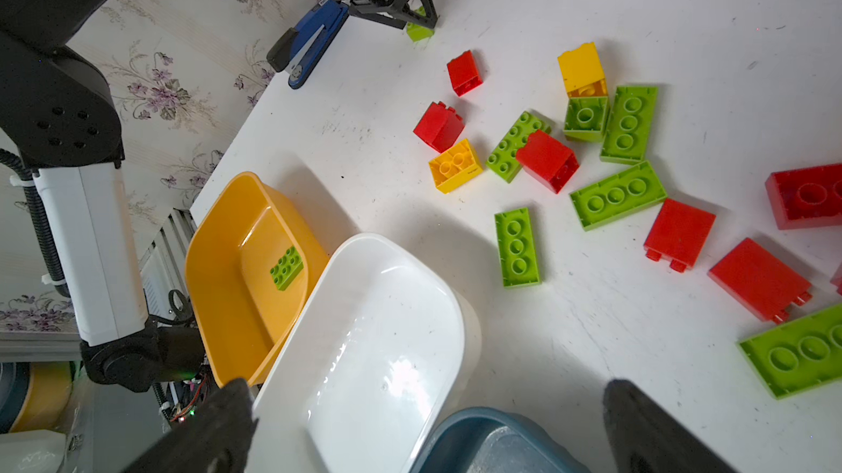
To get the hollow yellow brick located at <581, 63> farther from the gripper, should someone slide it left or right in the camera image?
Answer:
right
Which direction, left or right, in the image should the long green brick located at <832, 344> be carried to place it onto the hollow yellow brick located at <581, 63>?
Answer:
left
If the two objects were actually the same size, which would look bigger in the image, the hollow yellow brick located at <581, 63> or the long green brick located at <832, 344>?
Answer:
the long green brick
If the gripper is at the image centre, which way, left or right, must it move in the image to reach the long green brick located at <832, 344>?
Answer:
right
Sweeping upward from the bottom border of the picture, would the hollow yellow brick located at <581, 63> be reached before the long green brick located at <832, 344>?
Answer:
no
